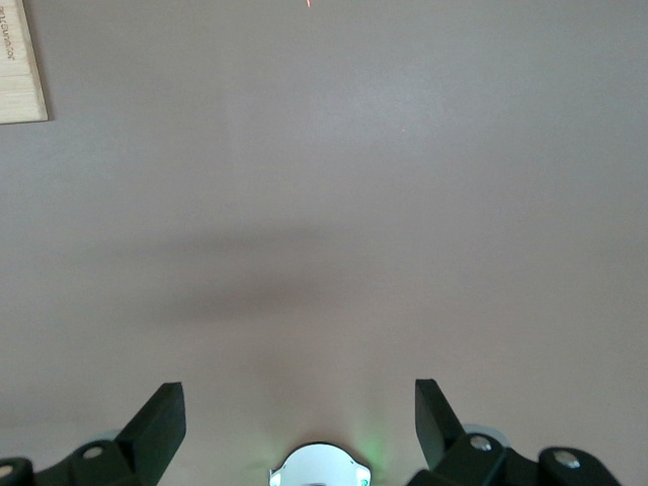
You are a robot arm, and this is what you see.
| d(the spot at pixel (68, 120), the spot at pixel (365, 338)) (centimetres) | 59.3 |
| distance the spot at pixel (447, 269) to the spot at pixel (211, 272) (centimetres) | 39.4 |
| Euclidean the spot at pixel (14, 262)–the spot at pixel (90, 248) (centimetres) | 13.5 |
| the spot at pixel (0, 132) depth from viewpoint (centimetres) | 60.7 |
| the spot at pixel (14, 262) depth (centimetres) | 65.6 |
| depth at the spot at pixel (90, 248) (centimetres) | 64.9 |
